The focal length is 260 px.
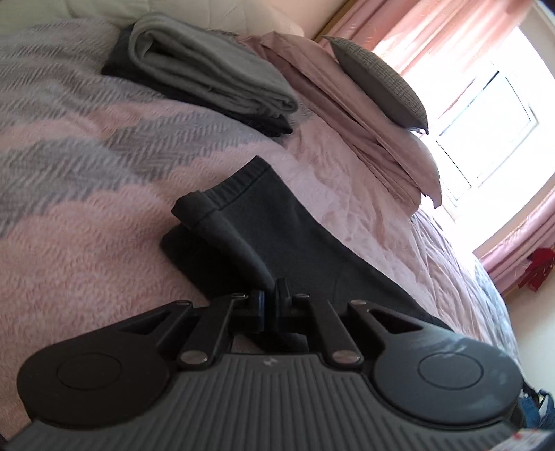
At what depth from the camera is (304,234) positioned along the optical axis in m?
0.229

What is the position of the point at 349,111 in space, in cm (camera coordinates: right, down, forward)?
(22.5, -31.2, 66.6)

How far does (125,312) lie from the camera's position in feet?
0.333

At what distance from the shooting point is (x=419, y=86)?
1.381m

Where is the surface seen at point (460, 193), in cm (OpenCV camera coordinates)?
(205.2, -30.5, 225.0)

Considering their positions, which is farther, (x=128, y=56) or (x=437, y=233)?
(x=437, y=233)

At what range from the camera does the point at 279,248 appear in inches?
7.70

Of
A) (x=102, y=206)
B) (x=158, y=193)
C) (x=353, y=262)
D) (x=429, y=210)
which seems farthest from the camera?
(x=429, y=210)

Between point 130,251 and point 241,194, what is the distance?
10.3 centimetres

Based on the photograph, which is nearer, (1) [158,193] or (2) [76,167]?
(2) [76,167]

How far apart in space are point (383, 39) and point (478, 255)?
1873 millimetres

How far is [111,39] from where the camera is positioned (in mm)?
269

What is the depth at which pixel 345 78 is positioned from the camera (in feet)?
2.220

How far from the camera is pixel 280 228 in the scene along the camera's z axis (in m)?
0.211

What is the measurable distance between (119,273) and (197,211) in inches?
2.10

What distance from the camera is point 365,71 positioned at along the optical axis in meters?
0.646

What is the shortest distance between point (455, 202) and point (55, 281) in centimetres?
306.5

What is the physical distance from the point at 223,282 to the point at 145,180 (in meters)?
0.100

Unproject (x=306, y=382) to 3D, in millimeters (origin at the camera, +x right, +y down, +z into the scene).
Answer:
(9, 37, 52)

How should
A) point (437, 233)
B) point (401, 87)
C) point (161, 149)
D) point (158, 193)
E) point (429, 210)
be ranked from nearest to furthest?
point (158, 193), point (161, 149), point (401, 87), point (437, 233), point (429, 210)

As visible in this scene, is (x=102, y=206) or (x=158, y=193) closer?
(x=102, y=206)

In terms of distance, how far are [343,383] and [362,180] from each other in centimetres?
56.2

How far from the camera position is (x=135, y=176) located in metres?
0.173
